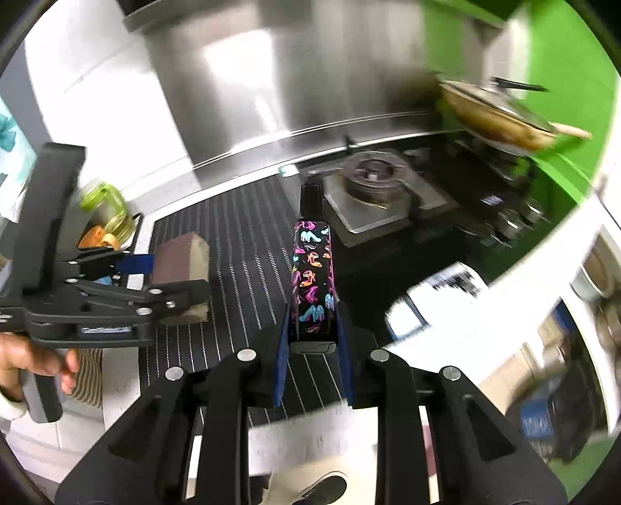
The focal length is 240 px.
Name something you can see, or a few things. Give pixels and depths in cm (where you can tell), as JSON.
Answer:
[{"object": "slim black bottle", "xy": [313, 272], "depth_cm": 12.4}, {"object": "stove burner", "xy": [373, 175], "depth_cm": 37.4}, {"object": "lidded pan", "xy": [501, 117]}, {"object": "printed white box", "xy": [435, 295], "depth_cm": 26.5}, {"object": "mat", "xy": [241, 233], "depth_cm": 38.6}]

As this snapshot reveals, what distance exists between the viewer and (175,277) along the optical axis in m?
0.167

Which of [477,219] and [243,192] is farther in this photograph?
[243,192]

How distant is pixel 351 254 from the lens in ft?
1.065

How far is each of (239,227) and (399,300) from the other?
28.2 cm

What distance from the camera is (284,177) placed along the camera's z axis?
0.468 m

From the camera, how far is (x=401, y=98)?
48.2 cm

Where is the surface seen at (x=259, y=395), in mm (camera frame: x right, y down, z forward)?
(-15, 44, 62)

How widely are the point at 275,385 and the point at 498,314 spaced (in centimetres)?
31.3

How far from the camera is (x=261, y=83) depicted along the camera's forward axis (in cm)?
38.2

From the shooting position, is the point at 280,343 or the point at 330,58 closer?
the point at 280,343

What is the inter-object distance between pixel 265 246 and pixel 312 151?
287 mm

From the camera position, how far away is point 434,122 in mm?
543

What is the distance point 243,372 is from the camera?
0.067m

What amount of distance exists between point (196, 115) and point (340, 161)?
0.315 meters

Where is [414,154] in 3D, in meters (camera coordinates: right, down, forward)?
(0.189, -0.177, 0.381)

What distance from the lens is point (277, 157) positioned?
1.661 ft

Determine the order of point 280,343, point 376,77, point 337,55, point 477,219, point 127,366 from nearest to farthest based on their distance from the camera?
1. point 280,343
2. point 127,366
3. point 477,219
4. point 337,55
5. point 376,77
